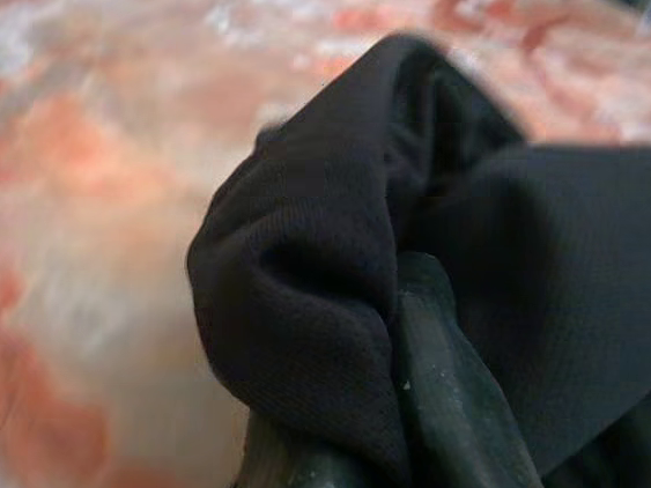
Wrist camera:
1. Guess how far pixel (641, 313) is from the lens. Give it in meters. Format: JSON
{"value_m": 0.081}
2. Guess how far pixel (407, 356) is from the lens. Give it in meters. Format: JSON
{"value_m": 0.060}
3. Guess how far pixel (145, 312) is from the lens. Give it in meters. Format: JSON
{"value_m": 0.188}
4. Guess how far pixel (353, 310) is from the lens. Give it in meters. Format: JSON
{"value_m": 0.060}
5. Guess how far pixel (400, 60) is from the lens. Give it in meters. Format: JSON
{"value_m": 0.111}
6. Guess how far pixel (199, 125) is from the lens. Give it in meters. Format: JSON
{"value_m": 0.267}
